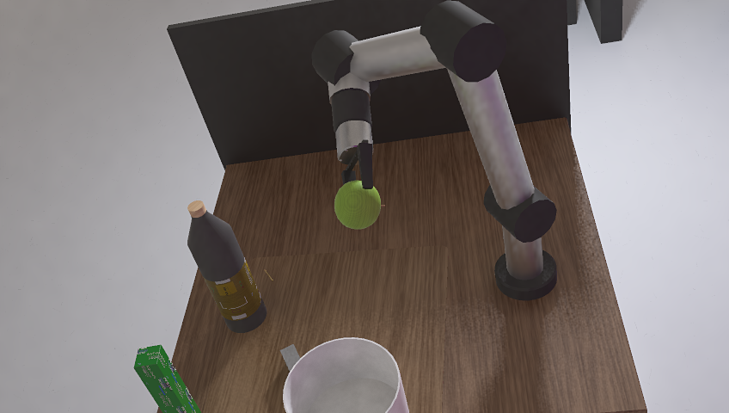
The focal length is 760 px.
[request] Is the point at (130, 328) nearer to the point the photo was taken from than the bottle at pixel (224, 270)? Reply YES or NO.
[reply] NO
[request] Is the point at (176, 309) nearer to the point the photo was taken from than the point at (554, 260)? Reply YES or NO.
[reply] NO
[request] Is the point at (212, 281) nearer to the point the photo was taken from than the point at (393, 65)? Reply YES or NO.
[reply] NO
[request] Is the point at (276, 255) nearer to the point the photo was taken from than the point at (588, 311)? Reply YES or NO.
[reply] NO
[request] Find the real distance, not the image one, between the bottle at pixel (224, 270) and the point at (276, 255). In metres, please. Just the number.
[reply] 0.28
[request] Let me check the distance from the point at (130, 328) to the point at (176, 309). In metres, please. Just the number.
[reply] 0.17
